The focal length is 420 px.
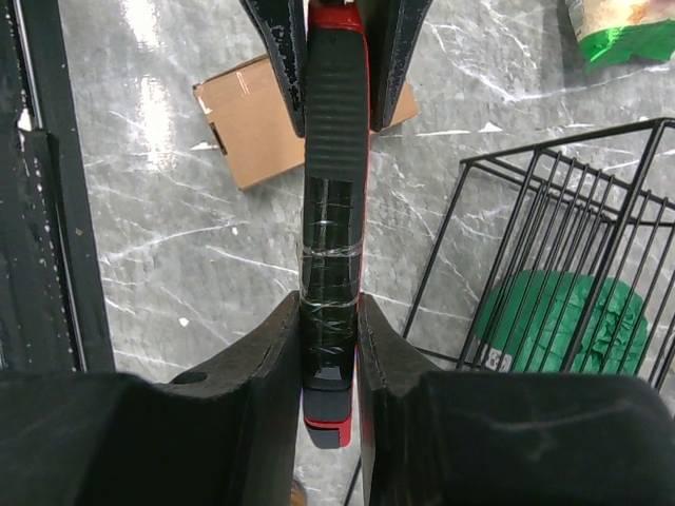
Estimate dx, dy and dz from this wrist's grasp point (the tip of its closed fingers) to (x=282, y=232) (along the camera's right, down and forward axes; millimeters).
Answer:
(-60, -37, 280)

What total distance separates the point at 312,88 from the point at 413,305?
1.253 ft

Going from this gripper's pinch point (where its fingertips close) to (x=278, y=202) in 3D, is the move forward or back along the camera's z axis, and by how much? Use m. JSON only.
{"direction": "forward", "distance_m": 0.276}

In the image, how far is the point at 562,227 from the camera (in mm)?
469

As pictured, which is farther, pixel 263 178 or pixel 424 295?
pixel 424 295

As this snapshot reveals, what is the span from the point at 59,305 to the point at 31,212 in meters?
0.092

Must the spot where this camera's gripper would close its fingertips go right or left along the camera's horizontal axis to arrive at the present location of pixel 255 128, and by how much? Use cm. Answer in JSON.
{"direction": "left", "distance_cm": 7.3}

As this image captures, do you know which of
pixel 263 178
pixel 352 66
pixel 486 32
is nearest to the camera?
pixel 352 66

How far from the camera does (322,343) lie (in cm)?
12.4

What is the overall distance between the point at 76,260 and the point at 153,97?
17.6cm

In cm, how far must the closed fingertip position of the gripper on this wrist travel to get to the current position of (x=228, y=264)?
29.8

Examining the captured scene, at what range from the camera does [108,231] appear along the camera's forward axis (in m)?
0.402

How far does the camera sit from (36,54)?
0.377 meters

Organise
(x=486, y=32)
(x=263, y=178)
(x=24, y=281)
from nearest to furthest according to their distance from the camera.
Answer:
(x=263, y=178) < (x=24, y=281) < (x=486, y=32)

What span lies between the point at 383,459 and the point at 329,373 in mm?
69

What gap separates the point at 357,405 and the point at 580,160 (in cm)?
37.6

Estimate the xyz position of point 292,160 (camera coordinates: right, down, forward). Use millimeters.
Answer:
(-47, -80, 369)

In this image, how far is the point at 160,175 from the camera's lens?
40.4 centimetres

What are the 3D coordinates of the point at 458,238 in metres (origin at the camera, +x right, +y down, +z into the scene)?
(0.126, -0.013, 0.462)

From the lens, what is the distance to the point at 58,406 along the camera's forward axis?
0.106ft

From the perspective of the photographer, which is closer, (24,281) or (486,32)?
(24,281)

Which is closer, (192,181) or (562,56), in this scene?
(192,181)

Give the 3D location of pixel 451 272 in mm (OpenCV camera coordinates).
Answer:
(119, 24, 465)

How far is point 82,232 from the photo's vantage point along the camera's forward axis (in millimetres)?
400

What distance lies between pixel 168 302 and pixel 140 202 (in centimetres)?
10.2

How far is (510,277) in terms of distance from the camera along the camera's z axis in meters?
0.454

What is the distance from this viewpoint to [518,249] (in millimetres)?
434
